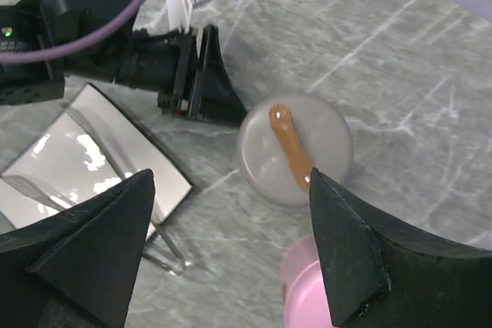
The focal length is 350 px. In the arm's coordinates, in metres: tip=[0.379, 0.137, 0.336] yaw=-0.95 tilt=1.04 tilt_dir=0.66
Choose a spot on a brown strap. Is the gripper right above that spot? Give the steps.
Brown strap: at (300, 163)
Going straight down, the gripper lands at: (252, 186)
Gap right in the picture ≈ 0.044 m
Gap up in the picture ≈ 0.020 m
Picture right, in the arm's axes = (cos(yaw), sin(yaw)) = (cos(-0.95), sin(-0.95)) = (0.582, -0.813)
Picture up, in the arm's axes = (-sin(yaw), cos(yaw)) = (0.813, 0.582)
Move = gap right * picture right + gap up * picture up = 0.044 * (0.582, -0.813) + 0.020 * (0.813, 0.582) = (0.042, -0.024) m
New position = tip + move = (0.379, 0.137) + (0.042, -0.024) = (0.421, 0.113) m
Distance to move = sqrt(0.042^2 + (-0.024)^2) = 0.048 m
Lined up (within 0.02 m)? 0.048 >= 0.02, so no
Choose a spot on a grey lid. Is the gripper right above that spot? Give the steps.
Grey lid: at (321, 127)
Going straight down, the gripper lands at: (252, 186)
Gap right in the picture ≈ 0.066 m
Gap up in the picture ≈ 0.054 m
Picture right, in the arm's axes = (cos(yaw), sin(yaw)) = (cos(-0.95), sin(-0.95)) = (0.582, -0.813)
Picture up, in the arm's axes = (-sin(yaw), cos(yaw)) = (0.813, 0.582)
Move = gap right * picture right + gap up * picture up = 0.066 * (0.582, -0.813) + 0.054 * (0.813, 0.582) = (0.082, -0.022) m
New position = tip + move = (0.379, 0.137) + (0.082, -0.022) = (0.461, 0.115) m
Distance to move = sqrt(0.082^2 + (-0.022)^2) = 0.085 m
Lined up (within 0.02 m)? 0.085 >= 0.02, so no
